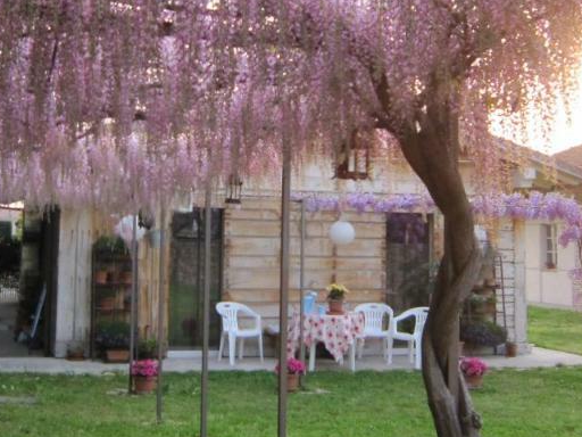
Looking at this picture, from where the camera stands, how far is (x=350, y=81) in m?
2.78

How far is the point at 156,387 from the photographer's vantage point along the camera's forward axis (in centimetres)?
685

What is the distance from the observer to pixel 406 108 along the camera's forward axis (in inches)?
105

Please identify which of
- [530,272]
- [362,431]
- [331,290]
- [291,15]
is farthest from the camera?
[530,272]

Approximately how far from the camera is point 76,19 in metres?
2.49

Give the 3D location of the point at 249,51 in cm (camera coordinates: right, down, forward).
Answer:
(-14, -56, 286)

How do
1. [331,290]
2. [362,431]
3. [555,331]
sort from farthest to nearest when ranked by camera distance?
[555,331] → [331,290] → [362,431]

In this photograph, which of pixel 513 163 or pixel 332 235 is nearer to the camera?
pixel 513 163

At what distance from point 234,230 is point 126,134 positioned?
618 centimetres

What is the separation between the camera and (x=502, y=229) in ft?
35.0

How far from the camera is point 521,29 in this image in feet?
7.81

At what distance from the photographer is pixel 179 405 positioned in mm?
6921

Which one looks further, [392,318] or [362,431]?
[392,318]

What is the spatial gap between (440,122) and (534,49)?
1.28 feet

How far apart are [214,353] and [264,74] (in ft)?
24.9

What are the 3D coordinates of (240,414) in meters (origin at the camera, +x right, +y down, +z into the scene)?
(-0.38, 1.43, 6.56)

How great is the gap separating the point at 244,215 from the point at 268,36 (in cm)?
712

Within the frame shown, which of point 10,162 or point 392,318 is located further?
point 392,318

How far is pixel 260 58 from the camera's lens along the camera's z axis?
108 inches

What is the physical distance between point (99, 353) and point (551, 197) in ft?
17.2

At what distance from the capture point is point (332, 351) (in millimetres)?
8938

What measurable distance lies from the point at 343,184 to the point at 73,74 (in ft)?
21.9

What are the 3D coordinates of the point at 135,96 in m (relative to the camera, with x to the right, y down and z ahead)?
(-0.63, -0.50, 3.47)
